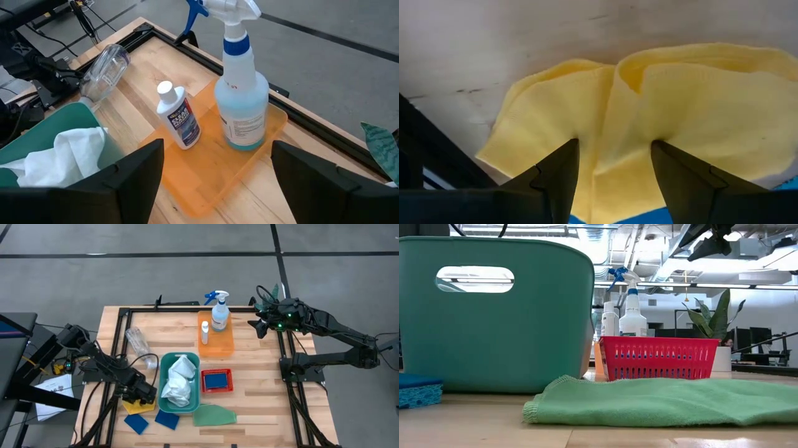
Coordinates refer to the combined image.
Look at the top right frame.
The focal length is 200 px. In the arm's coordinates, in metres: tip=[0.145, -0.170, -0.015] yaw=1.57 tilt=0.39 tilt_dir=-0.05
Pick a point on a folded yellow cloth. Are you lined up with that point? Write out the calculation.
Folded yellow cloth: pixel (649, 118)
Going straight down, the gripper lands at: (618, 149)
Error right in the image ≈ 0.014 m
Error up in the image ≈ 0.021 m
Image right, in the arm's axes = (cos(yaw), sin(yaw)) = (cos(1.57), sin(1.57)) = (0.001, 1.000)
Image up, in the arm's axes = (-sin(yaw), cos(yaw)) = (-1.000, 0.001)
Move = error right * image right + error up * image up = 0.014 * (0.001, 1.000) + 0.021 * (-1.000, 0.001) = (-0.021, 0.014) m
Goal = tip + move = (0.145, -0.170) + (-0.021, 0.014) = (0.124, -0.156) m
Length of the move = sqrt((-0.021)^2 + 0.014^2) = 0.025 m
Lined up (within 0.02 m)? 0.025 >= 0.02, so no
